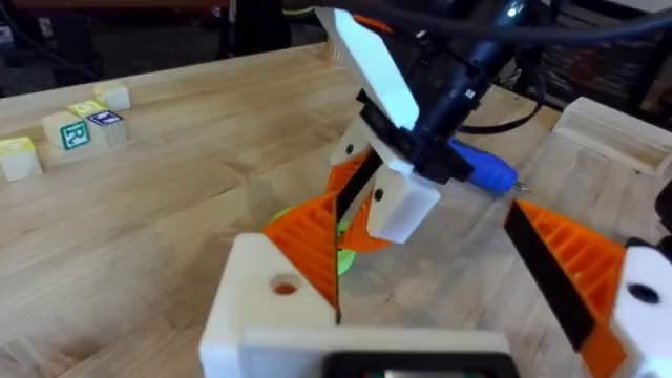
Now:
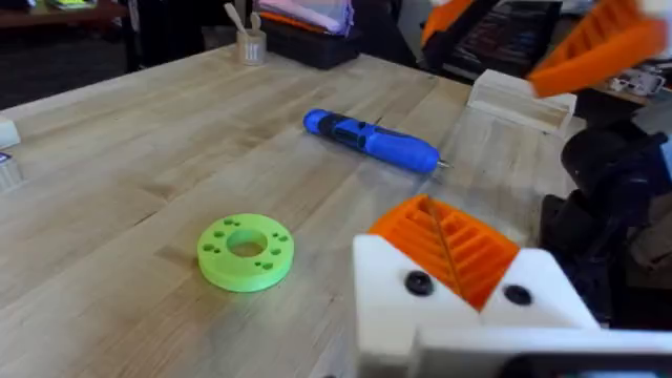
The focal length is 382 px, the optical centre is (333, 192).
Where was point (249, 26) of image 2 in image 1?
hidden
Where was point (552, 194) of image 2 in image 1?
[638, 237]
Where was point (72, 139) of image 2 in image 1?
[172, 110]
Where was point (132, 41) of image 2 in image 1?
[227, 31]
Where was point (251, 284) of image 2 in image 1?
hidden
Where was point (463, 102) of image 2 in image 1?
[549, 127]
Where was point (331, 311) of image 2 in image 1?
[385, 310]
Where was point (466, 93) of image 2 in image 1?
[554, 119]
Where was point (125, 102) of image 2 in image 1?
[220, 84]
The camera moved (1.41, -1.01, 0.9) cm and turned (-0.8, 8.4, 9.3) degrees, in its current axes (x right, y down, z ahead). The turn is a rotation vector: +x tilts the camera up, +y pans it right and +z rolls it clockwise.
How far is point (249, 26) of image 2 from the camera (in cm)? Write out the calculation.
In image 1: hidden, so can't triangulate
Depth ≈ 85.2 cm
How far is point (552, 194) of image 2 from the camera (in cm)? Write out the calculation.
In image 1: (638, 237)
Lens distortion: small
Corrected for the turn = (638, 237) rotated by (0.8, -8.4, -9.3) degrees = (558, 187)
Disparity in y = 187 − 194 = -7 px, too small to triangulate
Depth ≈ 54.0 cm
